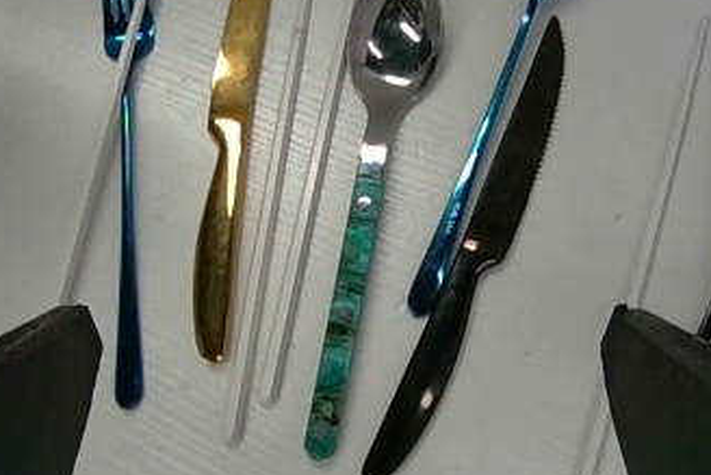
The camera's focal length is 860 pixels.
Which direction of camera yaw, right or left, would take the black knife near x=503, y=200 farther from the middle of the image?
Left
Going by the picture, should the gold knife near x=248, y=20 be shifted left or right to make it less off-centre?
Right
